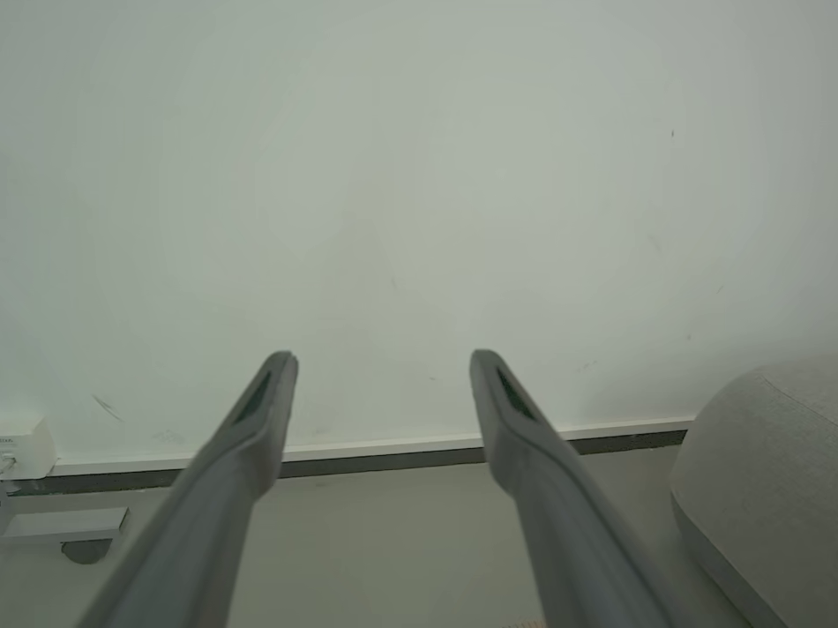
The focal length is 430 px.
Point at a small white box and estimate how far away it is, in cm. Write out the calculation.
Position in the image: (17, 439)
Endpoints: (12, 418), (25, 478)
Size in the image = √((25 - 12)² + (478 - 418)²) = 61 px
Actual size ≈ 10.2 cm
Depth = focal length · actual size / size in the image = 430 · 10.2 / 61 = 71.9 cm
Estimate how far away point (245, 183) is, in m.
0.592
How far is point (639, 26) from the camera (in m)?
0.564
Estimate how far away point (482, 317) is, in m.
0.726
